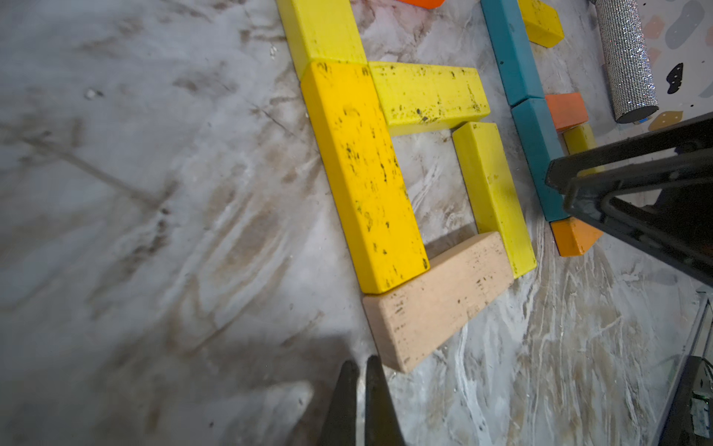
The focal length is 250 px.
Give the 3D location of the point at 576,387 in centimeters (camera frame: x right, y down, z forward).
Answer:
(16.4, 10.6, 18.2)

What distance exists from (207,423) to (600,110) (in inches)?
19.42

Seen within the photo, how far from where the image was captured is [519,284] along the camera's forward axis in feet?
0.55

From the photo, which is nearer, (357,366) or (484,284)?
(357,366)

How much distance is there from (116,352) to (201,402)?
0.03 meters

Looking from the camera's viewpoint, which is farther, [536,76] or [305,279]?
[536,76]

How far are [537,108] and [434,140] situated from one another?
0.11m

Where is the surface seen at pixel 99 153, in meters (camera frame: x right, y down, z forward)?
(-0.073, -0.021, 0.072)

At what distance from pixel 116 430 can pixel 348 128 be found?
11.0cm

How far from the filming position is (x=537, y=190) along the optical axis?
0.20 m

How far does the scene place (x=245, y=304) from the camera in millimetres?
84

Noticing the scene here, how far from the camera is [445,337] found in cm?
10.7

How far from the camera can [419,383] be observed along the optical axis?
11.4 centimetres

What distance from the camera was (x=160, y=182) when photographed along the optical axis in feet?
0.26

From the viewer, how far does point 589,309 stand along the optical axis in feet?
0.70

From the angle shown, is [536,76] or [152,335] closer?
[152,335]

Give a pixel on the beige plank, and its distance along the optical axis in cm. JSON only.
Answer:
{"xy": [439, 301], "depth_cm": 10.9}

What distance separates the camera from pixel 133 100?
7.8cm
